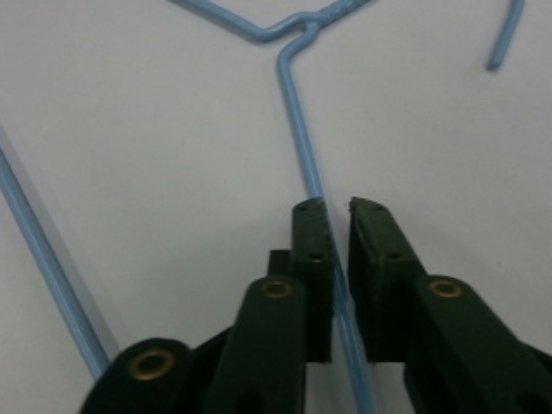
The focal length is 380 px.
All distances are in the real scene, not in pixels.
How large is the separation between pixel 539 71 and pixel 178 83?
128 mm

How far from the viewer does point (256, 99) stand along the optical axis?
0.131 metres

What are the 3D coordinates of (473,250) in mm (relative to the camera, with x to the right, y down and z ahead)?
(59, 13, 108)

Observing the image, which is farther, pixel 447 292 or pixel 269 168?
pixel 269 168

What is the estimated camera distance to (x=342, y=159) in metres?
0.121

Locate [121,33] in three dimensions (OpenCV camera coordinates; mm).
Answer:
(-58, -65, 144)

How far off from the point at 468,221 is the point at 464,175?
0.016m

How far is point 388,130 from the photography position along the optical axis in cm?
12.3

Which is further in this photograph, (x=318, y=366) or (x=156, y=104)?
(x=156, y=104)

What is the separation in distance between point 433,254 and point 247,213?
0.057m

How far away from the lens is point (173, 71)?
5.40 inches

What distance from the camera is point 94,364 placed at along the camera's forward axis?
10.4 cm

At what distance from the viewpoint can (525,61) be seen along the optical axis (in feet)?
0.417

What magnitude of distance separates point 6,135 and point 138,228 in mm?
60

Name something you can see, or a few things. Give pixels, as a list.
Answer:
- hanger (301, 130)

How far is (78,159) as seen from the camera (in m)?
0.128

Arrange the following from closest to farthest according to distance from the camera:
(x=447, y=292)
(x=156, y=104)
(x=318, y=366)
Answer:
(x=447, y=292) < (x=318, y=366) < (x=156, y=104)

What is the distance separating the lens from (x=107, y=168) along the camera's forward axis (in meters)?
0.126
